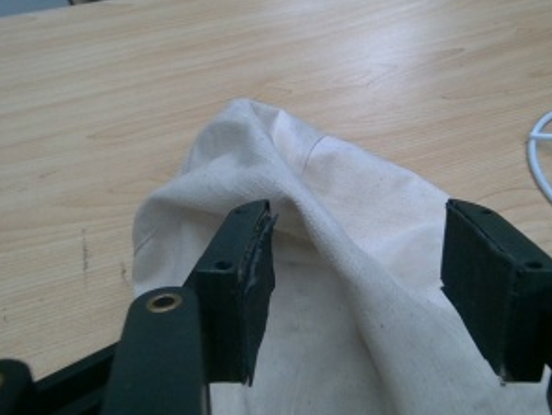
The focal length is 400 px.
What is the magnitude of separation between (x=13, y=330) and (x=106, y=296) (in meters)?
0.049

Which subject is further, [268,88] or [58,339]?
[268,88]

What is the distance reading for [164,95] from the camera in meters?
0.334

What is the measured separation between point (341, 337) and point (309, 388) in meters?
0.030

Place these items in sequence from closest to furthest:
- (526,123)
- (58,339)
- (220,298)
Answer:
(220,298) < (58,339) < (526,123)

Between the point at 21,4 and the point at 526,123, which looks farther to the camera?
the point at 21,4

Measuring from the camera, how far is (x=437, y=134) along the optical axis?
297 millimetres

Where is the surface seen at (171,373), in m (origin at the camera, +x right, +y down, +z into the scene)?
(-0.014, 0.022, 0.055)

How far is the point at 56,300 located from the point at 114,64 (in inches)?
8.30

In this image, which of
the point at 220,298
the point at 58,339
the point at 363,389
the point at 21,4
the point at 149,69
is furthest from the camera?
the point at 21,4

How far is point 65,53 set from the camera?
1.208 ft

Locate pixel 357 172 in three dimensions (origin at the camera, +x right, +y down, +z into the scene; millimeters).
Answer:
(52, -22, 251)

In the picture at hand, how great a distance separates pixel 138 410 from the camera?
5.0 cm

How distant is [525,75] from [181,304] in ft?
1.231

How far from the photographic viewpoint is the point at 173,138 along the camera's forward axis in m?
0.307

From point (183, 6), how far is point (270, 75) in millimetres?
136

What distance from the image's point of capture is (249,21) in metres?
0.387

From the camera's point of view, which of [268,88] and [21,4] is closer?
[268,88]

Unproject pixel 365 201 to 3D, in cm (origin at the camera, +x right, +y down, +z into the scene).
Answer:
(5.6, -0.3, 24.7)

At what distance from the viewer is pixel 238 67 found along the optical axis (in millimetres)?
349

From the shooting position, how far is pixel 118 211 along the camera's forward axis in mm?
273

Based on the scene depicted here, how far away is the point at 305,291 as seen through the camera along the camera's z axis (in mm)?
224
